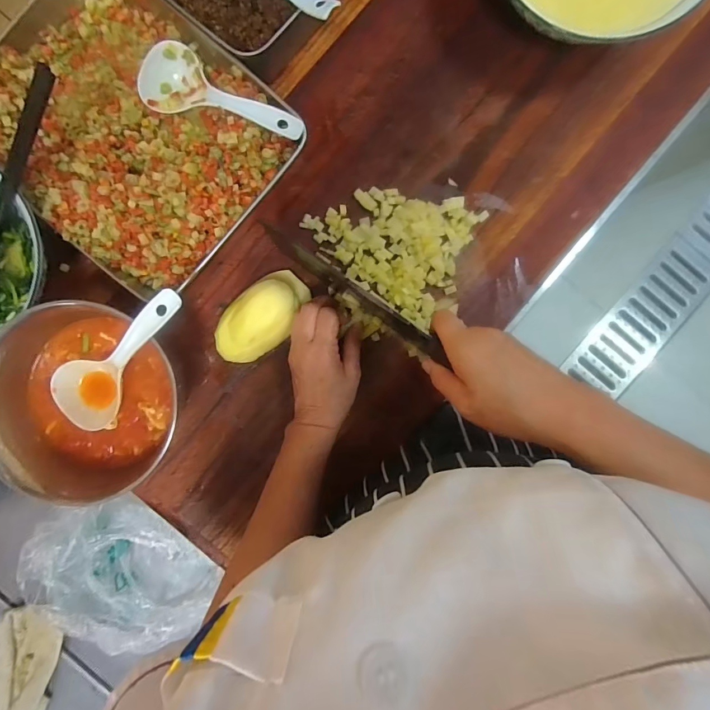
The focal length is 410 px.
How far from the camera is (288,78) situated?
409mm

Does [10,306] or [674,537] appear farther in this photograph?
[10,306]

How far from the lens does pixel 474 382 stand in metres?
0.302

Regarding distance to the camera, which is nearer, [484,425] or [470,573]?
[470,573]

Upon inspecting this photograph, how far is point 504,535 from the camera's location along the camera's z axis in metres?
0.197

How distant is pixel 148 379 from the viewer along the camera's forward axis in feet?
1.277

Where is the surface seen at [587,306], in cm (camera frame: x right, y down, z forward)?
(65.2, -14.6, 118.2)

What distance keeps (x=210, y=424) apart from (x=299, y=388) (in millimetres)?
118

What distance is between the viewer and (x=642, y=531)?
18.7 cm

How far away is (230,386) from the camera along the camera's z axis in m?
0.440

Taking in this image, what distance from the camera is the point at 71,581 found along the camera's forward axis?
412 millimetres

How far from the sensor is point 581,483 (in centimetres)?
21.4

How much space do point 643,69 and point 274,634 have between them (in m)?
0.591

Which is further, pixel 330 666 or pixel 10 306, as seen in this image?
pixel 10 306

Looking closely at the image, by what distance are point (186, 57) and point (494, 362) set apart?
1.362ft

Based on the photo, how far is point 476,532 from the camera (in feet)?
0.660

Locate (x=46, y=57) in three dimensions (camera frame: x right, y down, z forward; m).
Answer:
(-0.310, -0.300, 0.375)

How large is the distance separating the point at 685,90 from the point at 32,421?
727 mm

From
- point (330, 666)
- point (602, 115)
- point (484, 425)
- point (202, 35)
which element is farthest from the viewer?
point (602, 115)

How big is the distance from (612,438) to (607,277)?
1.078 meters

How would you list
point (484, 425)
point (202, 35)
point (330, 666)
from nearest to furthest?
point (330, 666) < point (484, 425) < point (202, 35)

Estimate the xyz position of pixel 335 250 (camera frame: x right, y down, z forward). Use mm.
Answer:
(-21, -114, 430)

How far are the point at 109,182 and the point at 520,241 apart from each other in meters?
0.416
